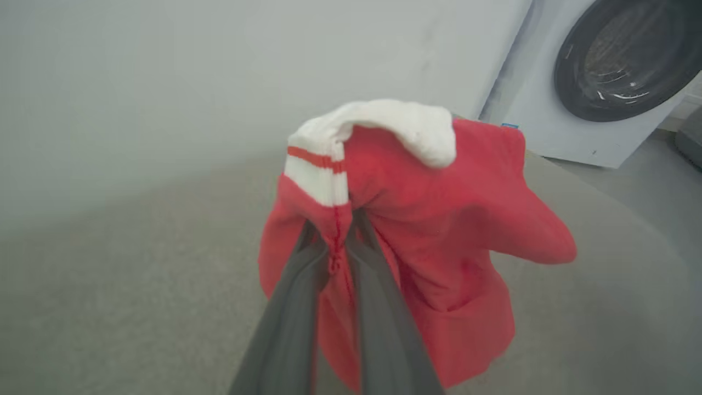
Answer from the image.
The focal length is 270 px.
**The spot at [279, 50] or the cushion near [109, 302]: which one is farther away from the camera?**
The spot at [279, 50].

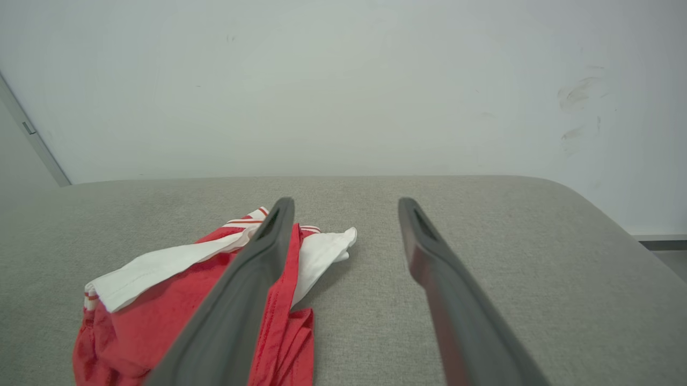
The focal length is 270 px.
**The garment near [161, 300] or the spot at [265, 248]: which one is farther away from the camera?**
The garment near [161, 300].

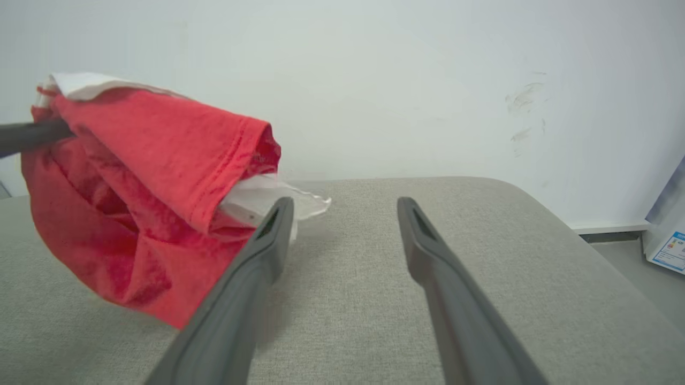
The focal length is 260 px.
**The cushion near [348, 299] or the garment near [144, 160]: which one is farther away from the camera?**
The cushion.

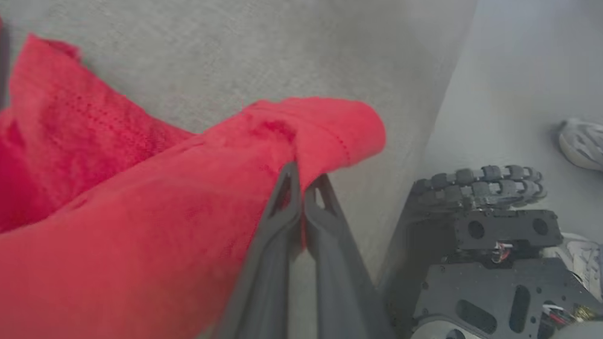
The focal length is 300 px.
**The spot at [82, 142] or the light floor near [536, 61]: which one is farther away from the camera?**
The light floor near [536, 61].

